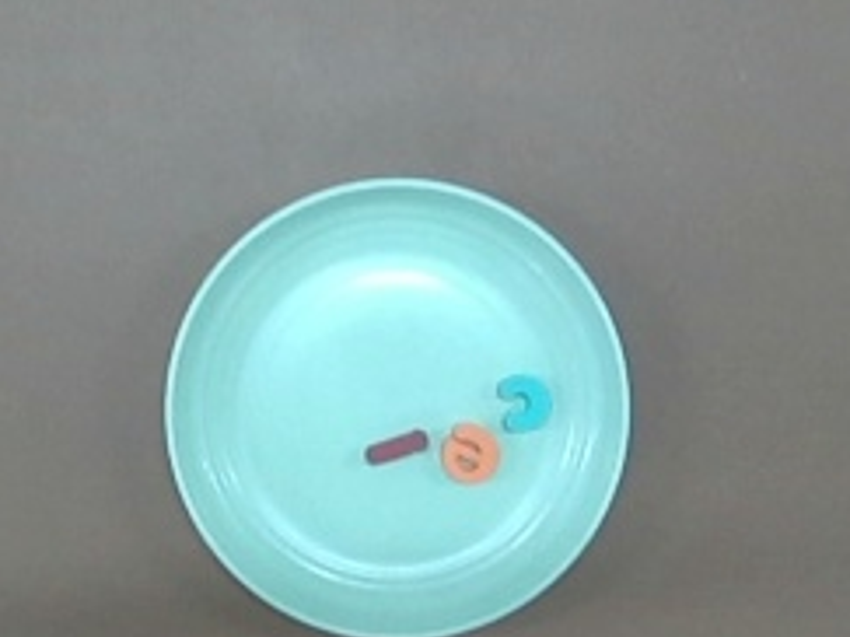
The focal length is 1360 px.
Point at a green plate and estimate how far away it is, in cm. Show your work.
Position in the image: (397, 414)
Edges: (166, 411), (627, 411)
Size in the image = 627 − 166 = 461 px
Physical size ≈ 19.7 cm
Distance from the camera = focal length × physical size / size in the image = 1360 × 19.7 / 461 = 58.1 cm
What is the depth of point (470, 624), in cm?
58.1
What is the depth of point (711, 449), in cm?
60.6
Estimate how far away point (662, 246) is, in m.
0.598
